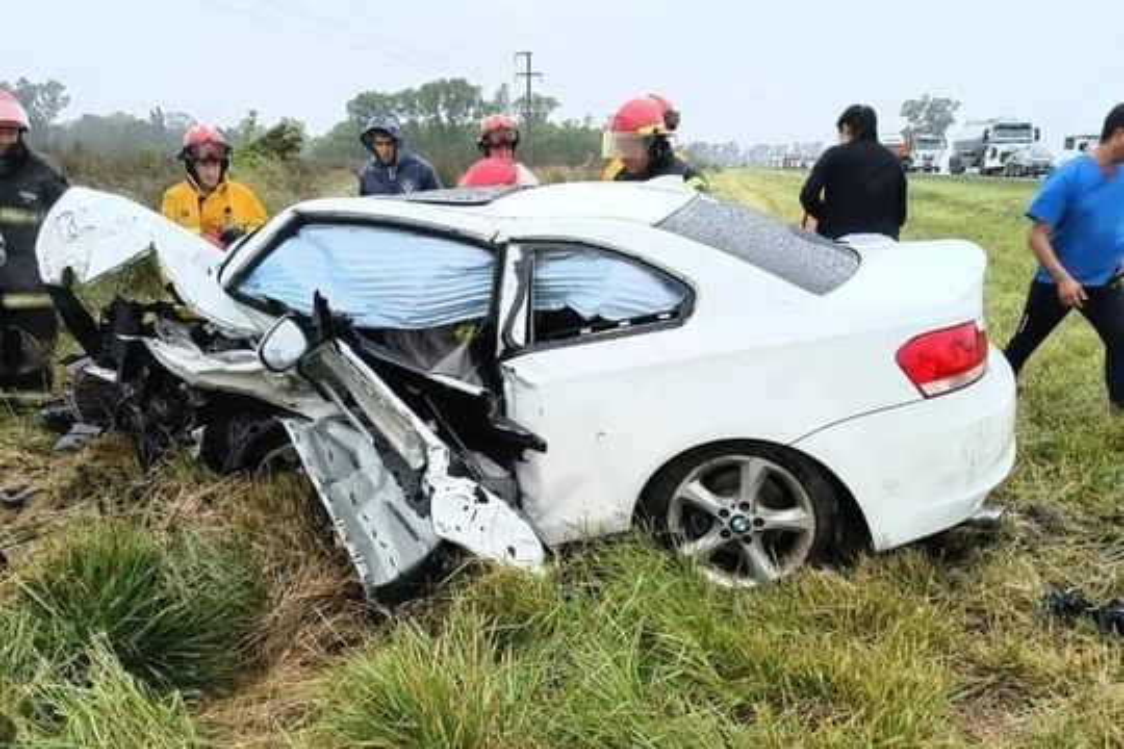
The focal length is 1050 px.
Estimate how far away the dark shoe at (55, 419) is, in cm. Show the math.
Edges: (39, 417), (75, 417)
Physical size across the view ≈ 17.6 cm
Size in the image = 75 − 39 = 36 px
Distance from the camera = focal length × physical size ÷ size in the image = 1050 × 17.6 ÷ 36 = 513.3 cm
